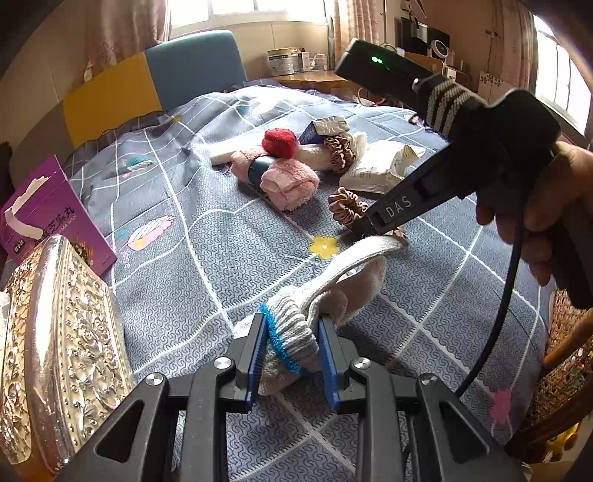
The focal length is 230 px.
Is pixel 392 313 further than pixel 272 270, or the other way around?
pixel 272 270

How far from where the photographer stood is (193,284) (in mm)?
180

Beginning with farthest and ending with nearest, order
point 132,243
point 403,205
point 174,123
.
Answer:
1. point 174,123
2. point 132,243
3. point 403,205

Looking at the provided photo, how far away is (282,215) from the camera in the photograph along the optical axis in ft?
0.769

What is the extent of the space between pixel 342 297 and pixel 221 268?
0.362ft

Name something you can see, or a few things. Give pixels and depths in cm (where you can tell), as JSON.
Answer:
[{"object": "embossed silver box", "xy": [59, 334]}, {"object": "grey-blue patterned cloth", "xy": [208, 260], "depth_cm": 19.0}, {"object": "scrunchie", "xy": [345, 206], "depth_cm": 20.3}, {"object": "white knit glove", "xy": [334, 282], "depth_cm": 11.9}]

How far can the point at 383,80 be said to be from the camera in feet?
0.260

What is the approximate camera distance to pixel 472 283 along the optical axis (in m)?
0.157

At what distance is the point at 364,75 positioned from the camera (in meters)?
0.085

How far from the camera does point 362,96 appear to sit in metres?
0.907

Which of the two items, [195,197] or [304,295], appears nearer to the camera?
[304,295]

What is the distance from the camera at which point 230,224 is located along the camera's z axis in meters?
0.229

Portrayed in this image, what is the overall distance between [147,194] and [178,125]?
13.60 inches

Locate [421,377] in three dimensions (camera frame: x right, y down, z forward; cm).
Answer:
(4.6, 4.2, 6.3)

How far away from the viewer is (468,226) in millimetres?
201

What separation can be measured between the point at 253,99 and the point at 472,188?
0.559 m

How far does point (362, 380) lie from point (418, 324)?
10.2 cm

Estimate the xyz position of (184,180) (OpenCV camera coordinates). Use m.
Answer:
(-0.162, -0.118, 0.303)
